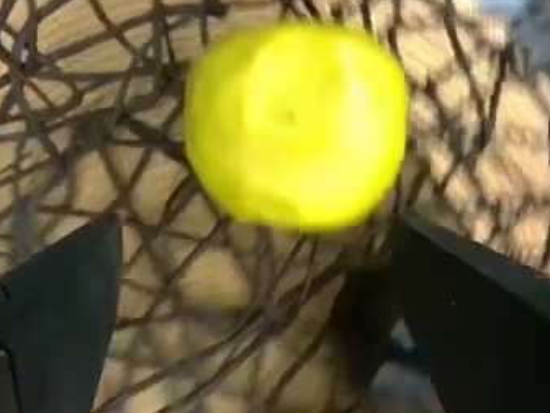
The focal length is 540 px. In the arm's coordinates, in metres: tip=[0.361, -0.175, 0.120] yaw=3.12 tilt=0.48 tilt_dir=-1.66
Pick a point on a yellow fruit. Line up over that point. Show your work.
Yellow fruit: at (297, 120)
Spot straight below the gripper: (235, 226)
Gap right in the picture ≈ 0.013 m
Gap up in the picture ≈ 0.031 m
Picture right, in the arm's axes = (cos(yaw), sin(yaw)) = (cos(3.12), sin(3.12)) = (-1.000, 0.022)
Picture up, in the arm's axes = (-sin(yaw), cos(yaw)) = (-0.022, -1.000)
Move = gap right × picture right + gap up × picture up = 0.013 × (-1.000, 0.022) + 0.031 × (-0.022, -1.000) = (-0.014, -0.031) m
New position = tip + move = (0.361, -0.175) + (-0.014, -0.031) = (0.347, -0.206) m
Distance to move = √((-0.014)² + (-0.031)²) = 0.034 m
Lined up before the move (within 0.02 m)? 0.034 ≥ 0.02, so no
